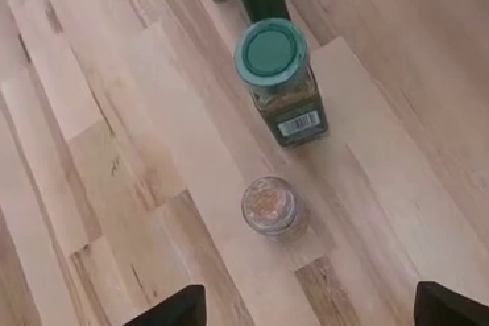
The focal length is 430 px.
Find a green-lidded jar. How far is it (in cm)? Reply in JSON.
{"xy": [272, 50], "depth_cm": 25.6}
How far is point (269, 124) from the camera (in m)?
0.30
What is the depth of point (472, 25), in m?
0.34
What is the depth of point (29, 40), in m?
0.45
